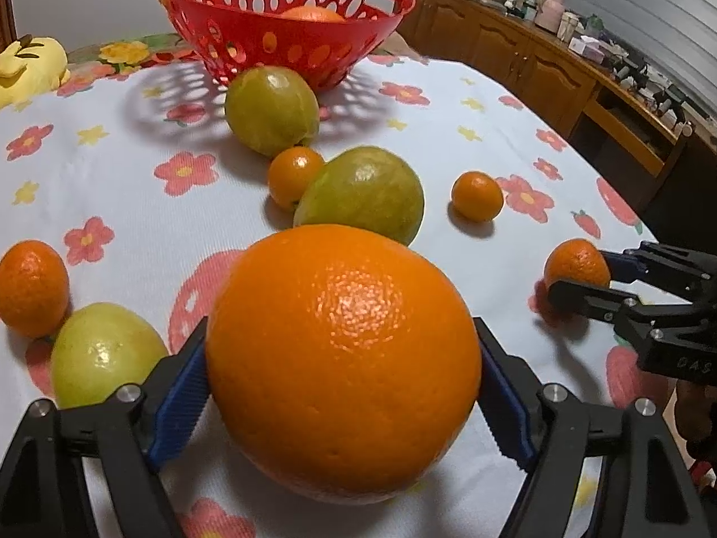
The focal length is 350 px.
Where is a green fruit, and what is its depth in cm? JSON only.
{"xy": [368, 189], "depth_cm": 14.4}
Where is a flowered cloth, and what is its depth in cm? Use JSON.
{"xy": [125, 169], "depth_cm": 20.1}
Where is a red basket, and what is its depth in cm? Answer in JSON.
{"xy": [229, 21], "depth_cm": 19.2}
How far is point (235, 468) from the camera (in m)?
0.104
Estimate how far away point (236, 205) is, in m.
0.196
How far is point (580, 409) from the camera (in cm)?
5.9
